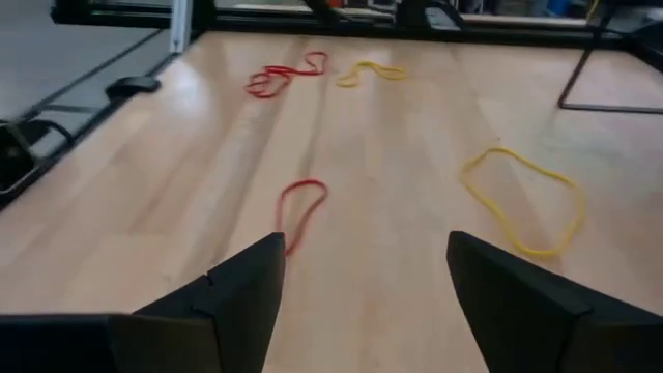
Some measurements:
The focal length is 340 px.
Question: Work out how much farther pixel <440, 273> lies from the camera than pixel <22, 325> does.
Answer: Just about 19.4 cm.

Question: What's the distance from my viewpoint to pixel <354, 260>?
Answer: Estimated at 23.6 cm.

Question: Can you tell how much farther the camera is from pixel <136, 84> than from pixel <107, 220>?
Answer: It's 15.5 cm deeper.

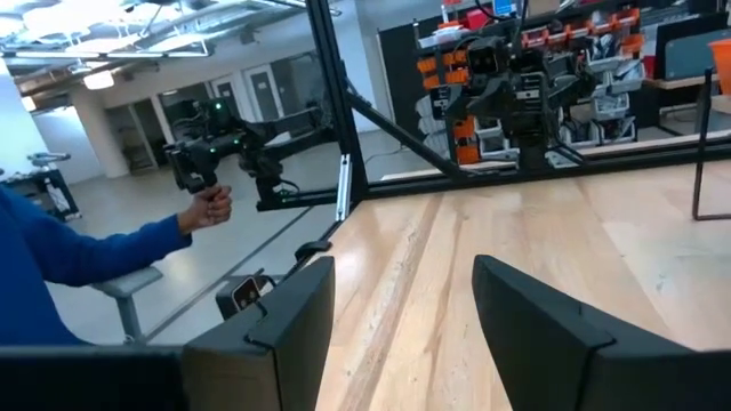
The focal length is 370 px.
Question: Work out how much farther pixel <703, 40> lies from the camera than pixel <620, 328> does.
Answer: Just about 169.9 cm.

Question: What's the distance from my viewpoint to pixel <214, 77>?
Answer: Estimated at 458.9 cm.

Question: Can you tell how much farther the camera is from pixel <398, 77> than from pixel <416, 284>?
Answer: It's 410.9 cm deeper.

